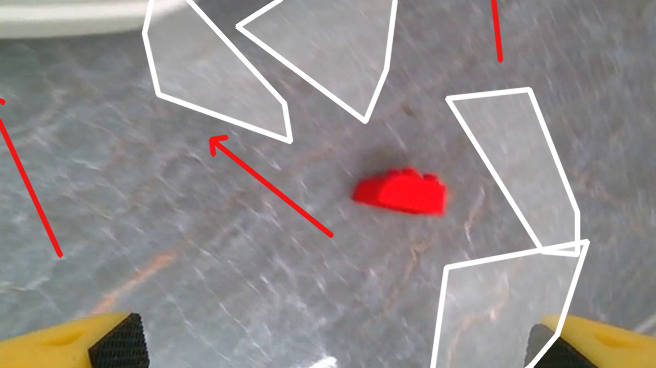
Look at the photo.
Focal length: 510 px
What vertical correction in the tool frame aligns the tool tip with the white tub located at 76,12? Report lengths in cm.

Move 3 centimeters up.

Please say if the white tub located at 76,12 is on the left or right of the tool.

Going by the photo, left.

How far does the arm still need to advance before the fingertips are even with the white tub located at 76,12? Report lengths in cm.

It's 13 centimeters.

